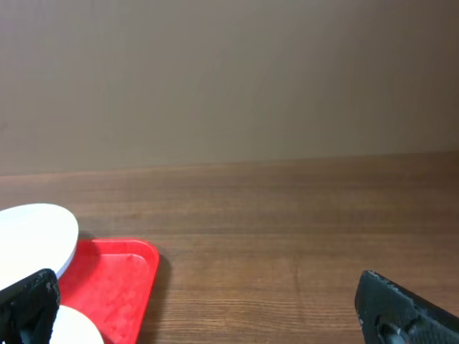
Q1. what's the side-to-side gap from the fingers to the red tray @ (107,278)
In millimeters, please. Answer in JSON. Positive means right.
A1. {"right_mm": -116}

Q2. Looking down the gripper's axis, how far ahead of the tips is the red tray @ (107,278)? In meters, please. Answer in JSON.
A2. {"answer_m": 0.199}

